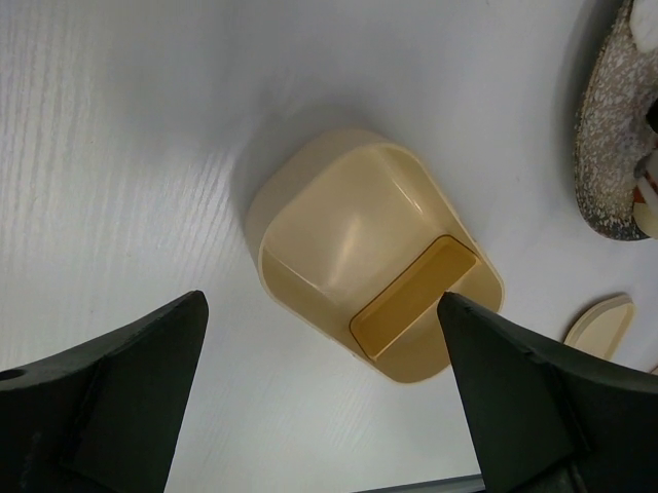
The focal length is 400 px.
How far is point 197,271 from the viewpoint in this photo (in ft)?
0.744

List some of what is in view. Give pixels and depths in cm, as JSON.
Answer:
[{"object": "open pale-yellow plastic lunch box", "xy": [339, 216], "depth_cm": 24.2}]

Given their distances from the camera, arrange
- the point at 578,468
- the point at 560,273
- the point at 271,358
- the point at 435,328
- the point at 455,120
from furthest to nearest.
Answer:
the point at 560,273
the point at 435,328
the point at 271,358
the point at 455,120
the point at 578,468

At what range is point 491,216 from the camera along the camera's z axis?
0.965 ft

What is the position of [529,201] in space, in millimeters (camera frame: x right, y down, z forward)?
(151, -37, 302)

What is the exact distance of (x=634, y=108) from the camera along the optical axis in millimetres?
285

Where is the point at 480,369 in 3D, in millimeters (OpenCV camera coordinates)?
(42, 34, 113)

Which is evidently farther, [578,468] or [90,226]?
[90,226]

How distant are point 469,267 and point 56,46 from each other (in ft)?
0.790

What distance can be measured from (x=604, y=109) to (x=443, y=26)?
0.473ft

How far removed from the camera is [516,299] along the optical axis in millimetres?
358

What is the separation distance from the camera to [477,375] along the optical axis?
0.115 m

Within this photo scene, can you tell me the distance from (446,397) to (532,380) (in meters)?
0.338

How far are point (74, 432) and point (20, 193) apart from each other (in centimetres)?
15.1

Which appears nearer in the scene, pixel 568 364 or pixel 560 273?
pixel 568 364

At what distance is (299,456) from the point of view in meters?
0.350

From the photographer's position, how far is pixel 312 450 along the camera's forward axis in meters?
0.353

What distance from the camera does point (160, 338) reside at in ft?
0.350
